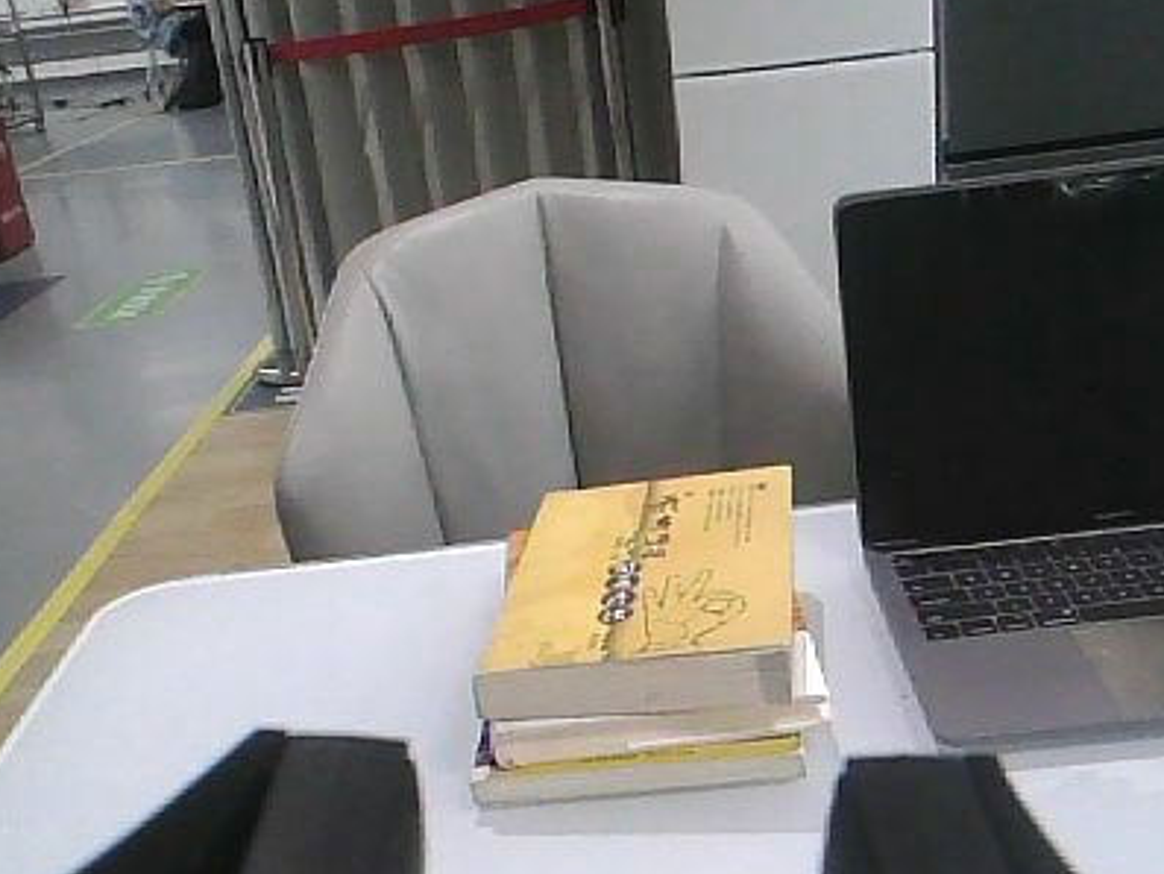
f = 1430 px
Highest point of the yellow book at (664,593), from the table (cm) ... 6.9
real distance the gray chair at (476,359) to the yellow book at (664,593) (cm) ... 52.7
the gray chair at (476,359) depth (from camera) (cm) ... 117.5
